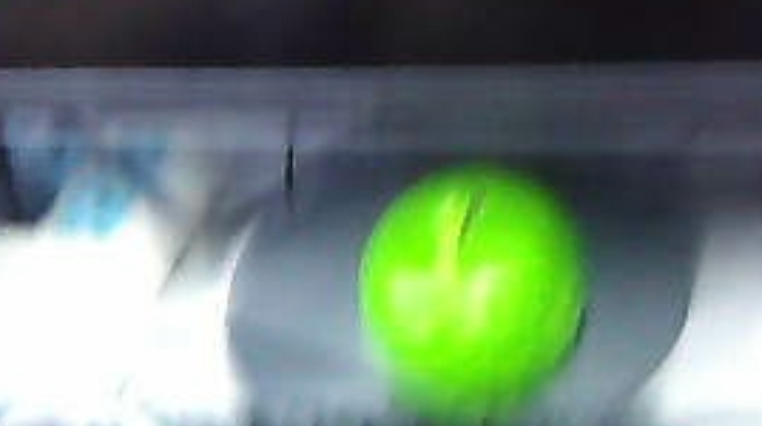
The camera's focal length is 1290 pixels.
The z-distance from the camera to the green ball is 44.1 cm.
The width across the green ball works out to 8.1 cm.
